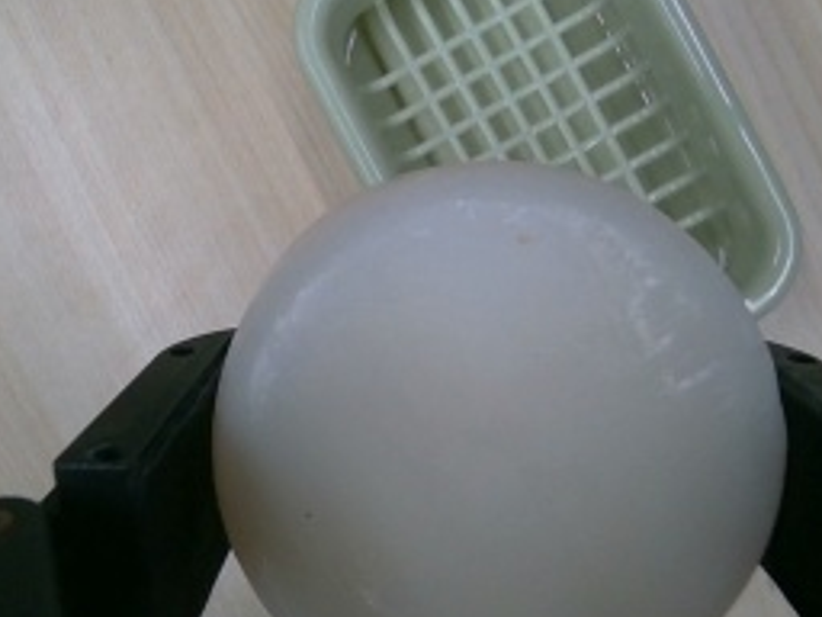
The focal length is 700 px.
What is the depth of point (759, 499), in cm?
7.6
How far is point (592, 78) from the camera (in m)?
0.175
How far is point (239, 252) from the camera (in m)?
0.197
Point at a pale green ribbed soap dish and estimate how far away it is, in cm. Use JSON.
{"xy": [499, 46], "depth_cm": 17.9}
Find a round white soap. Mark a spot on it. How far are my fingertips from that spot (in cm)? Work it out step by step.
Where the fingertips would meet: pixel (465, 361), depth ≈ 11.2 cm
Round white soap: pixel (499, 429), depth ≈ 7.0 cm
Ahead = object depth - fingertip depth = 7.0 - 11.2 = -4.2 cm
Right of the fingertips ≈ 0.0 cm
Down from the fingertips ≈ 0.4 cm
Distance = √(ahead² + right² + down²) = √((-4.2)² + 0.0² + 0.4²) = 4.2 cm
